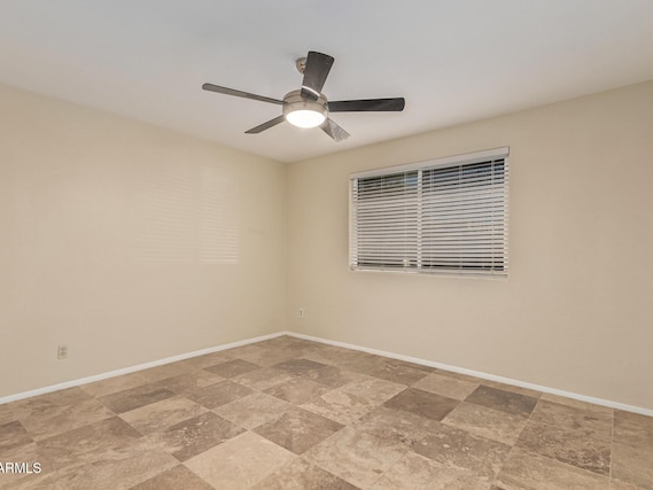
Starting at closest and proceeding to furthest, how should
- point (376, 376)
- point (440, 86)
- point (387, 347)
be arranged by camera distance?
point (440, 86), point (376, 376), point (387, 347)

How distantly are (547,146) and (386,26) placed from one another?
6.54ft

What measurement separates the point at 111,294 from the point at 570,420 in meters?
4.14

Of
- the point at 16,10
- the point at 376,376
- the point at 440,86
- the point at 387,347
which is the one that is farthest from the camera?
the point at 387,347

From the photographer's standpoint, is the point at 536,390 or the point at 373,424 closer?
the point at 373,424

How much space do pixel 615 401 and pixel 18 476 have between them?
4.14 m

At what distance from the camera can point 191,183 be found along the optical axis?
428 centimetres

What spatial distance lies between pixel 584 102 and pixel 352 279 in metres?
2.96

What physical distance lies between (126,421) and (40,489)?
2.48 feet

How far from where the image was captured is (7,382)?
9.75 ft

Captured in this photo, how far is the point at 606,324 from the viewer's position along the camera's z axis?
297 centimetres

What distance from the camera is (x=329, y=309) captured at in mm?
4929

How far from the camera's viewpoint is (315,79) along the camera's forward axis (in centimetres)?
217

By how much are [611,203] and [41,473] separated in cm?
435

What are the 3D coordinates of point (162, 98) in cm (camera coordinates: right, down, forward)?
(-146, -130, 321)

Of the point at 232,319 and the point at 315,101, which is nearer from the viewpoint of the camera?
the point at 315,101

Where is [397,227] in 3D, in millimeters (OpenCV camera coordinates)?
(836, -201, 4245)

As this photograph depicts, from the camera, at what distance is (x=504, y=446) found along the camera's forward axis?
234 centimetres

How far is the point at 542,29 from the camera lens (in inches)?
86.3

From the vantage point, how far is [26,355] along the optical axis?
307cm

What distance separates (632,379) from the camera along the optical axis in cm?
286

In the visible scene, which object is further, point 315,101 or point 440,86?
point 440,86

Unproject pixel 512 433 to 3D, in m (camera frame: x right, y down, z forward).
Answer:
(1.29, 1.31, 2.52)
